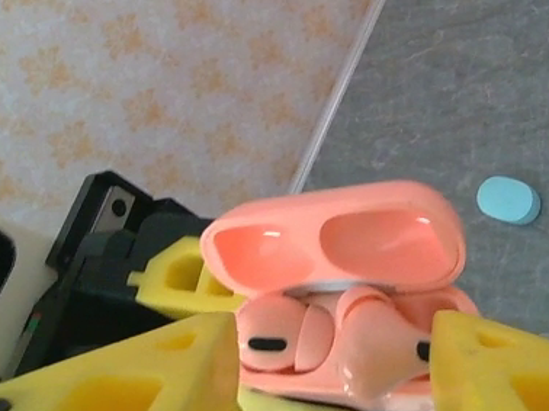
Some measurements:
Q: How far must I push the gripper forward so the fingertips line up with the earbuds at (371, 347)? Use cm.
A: 0.9
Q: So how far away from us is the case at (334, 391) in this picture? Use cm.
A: 11.2
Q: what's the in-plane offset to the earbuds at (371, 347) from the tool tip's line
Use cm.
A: 0.7 to the right and 1.3 down
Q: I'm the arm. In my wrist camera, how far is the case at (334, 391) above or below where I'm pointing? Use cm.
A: 2.4 down
